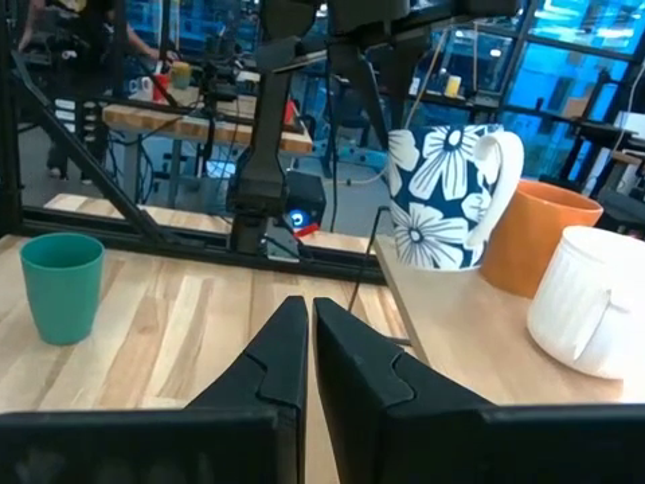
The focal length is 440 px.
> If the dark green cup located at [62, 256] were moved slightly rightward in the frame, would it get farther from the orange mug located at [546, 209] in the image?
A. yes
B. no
B
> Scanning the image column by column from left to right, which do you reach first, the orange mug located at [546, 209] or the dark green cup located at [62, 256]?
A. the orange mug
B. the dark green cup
B
